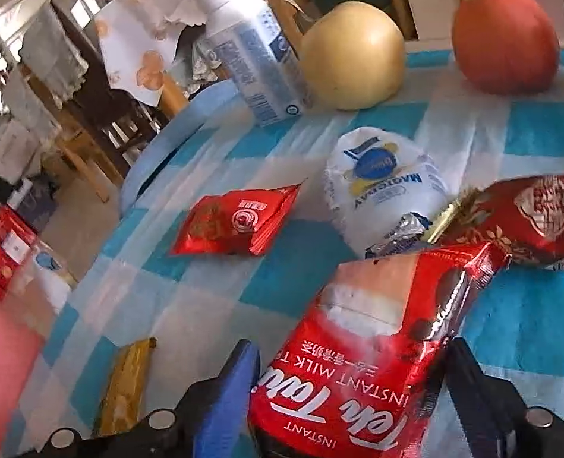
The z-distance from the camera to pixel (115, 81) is 109.4 centimetres.
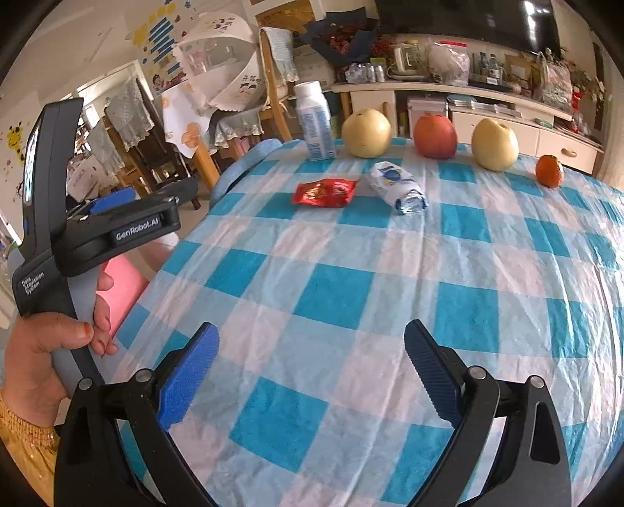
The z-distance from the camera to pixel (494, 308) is 14.9 centimetres.
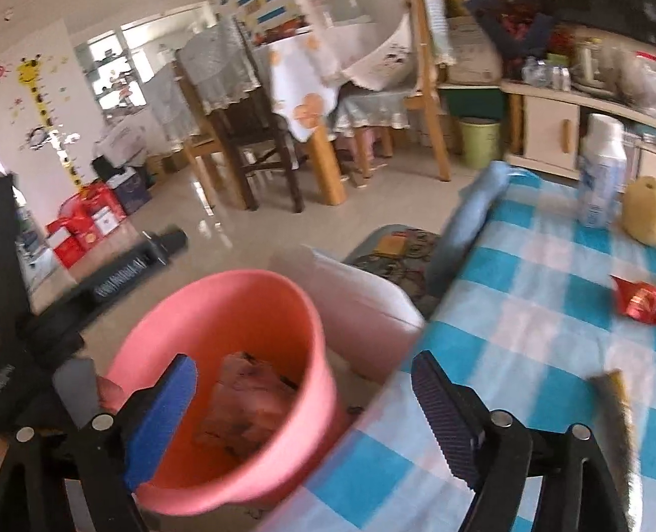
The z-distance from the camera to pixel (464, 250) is 32.5 centimetres.
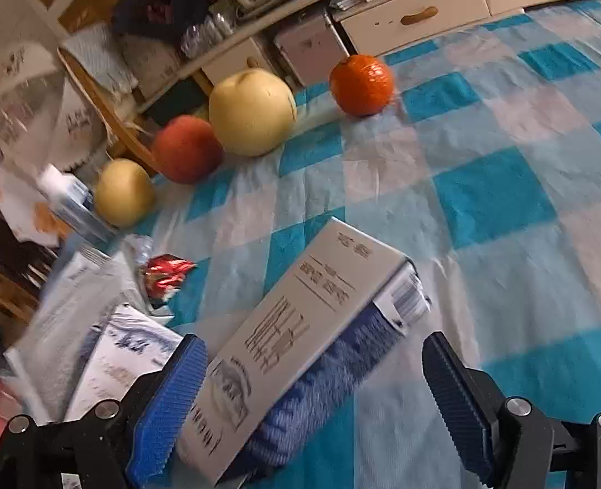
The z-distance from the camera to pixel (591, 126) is 14.2 centimetres.
